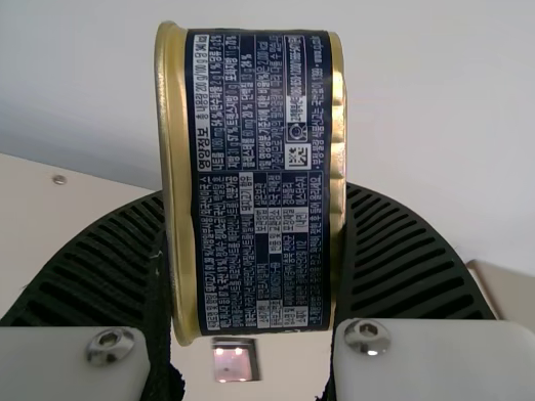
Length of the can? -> 8.1 centimeters
